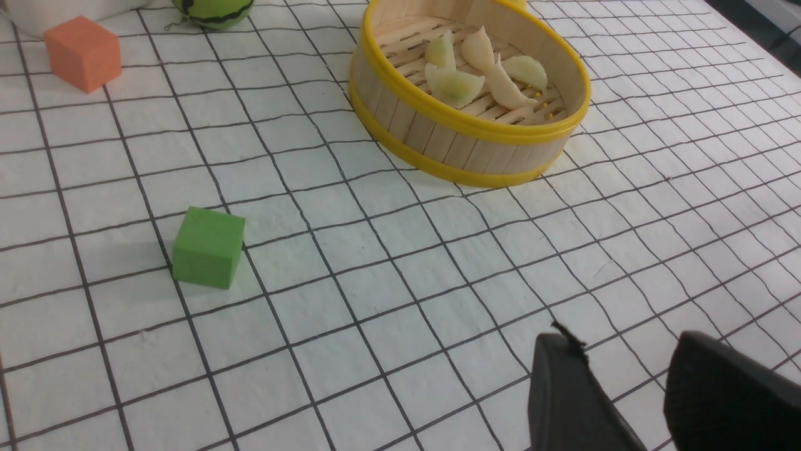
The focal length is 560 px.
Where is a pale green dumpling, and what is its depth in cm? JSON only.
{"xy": [524, 67], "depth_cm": 55.6}
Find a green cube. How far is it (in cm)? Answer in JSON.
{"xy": [207, 248], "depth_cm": 34.1}
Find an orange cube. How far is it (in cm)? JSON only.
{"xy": [82, 44], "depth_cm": 41.0}
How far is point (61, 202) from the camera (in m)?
0.372
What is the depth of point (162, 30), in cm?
51.3
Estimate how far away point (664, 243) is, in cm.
55.2
